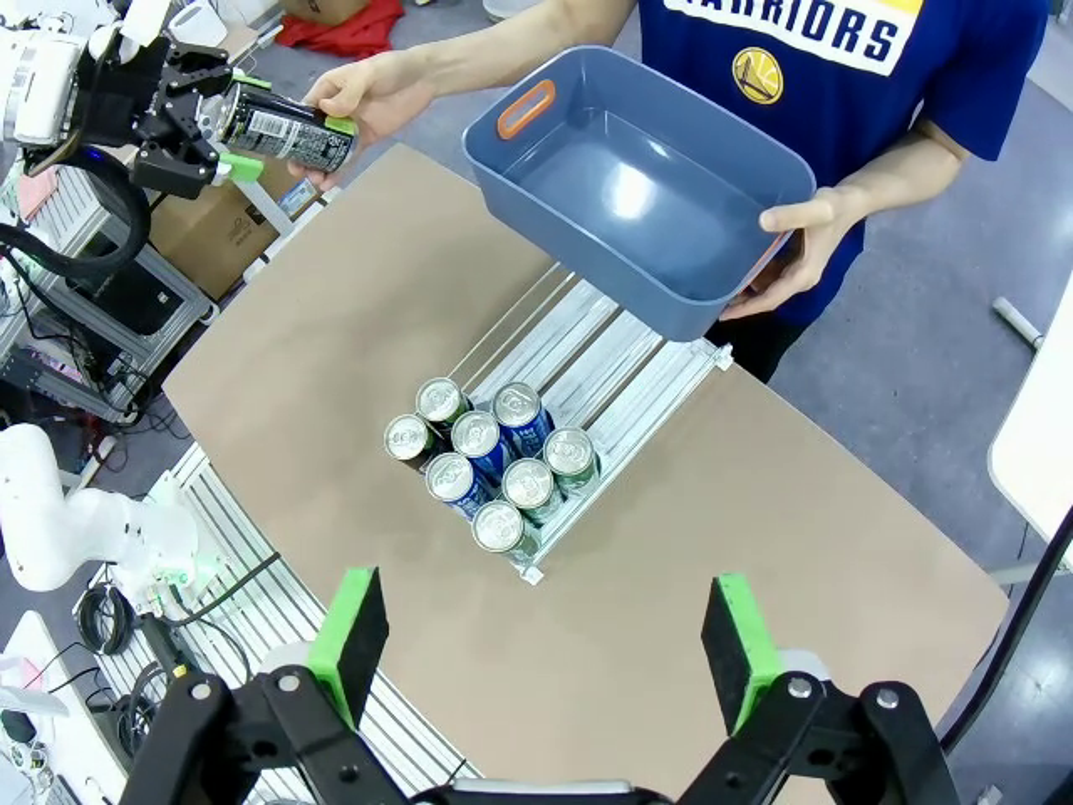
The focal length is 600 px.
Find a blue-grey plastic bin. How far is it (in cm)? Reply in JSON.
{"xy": [634, 180], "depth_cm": 59.2}
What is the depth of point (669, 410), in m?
0.742
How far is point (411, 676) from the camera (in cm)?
69.5
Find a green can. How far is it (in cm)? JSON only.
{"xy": [572, 457], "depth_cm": 60.5}
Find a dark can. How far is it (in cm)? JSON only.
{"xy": [520, 410], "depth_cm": 62.8}
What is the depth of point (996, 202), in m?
1.689
